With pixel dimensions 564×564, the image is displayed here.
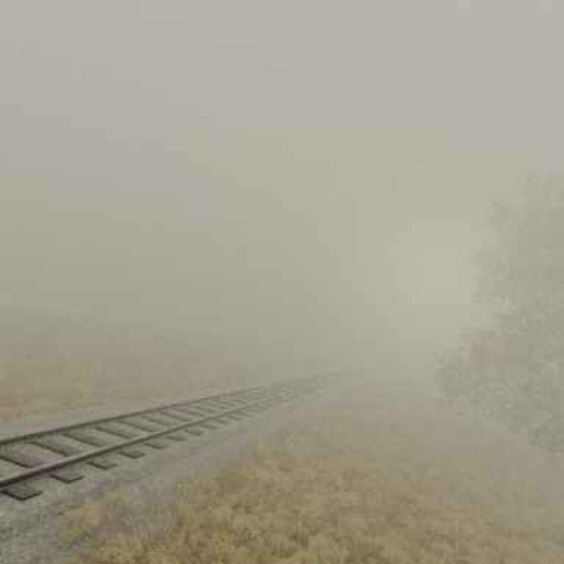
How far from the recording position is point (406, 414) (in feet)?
96.9

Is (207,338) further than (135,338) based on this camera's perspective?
Yes

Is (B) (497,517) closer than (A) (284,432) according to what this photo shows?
Yes

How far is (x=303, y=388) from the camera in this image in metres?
28.3

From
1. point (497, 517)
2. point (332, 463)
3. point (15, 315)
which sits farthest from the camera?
point (15, 315)

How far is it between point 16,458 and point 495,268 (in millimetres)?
22689

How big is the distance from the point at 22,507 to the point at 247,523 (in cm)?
395

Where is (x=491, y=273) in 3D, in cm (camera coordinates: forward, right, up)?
(2434, 1113, 34)

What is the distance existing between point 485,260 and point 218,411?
17339 mm

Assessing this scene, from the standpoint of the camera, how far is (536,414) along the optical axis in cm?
2269

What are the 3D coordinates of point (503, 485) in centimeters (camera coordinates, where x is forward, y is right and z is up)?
(1666, 814, -753)

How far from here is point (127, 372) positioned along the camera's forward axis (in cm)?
2262

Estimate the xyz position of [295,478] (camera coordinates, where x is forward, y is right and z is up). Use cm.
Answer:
(1321, 43, -562)

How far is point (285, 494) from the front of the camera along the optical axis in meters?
12.0

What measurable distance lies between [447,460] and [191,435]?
11465 millimetres

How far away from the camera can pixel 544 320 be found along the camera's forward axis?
23.6 metres

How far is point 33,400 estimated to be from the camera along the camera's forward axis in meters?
14.6

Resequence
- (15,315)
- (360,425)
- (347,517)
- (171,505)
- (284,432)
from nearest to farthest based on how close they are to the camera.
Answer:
(171,505) < (347,517) < (284,432) < (360,425) < (15,315)

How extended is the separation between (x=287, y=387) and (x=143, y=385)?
10.8 metres

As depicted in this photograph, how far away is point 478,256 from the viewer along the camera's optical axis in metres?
26.3

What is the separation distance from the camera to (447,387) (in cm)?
2787
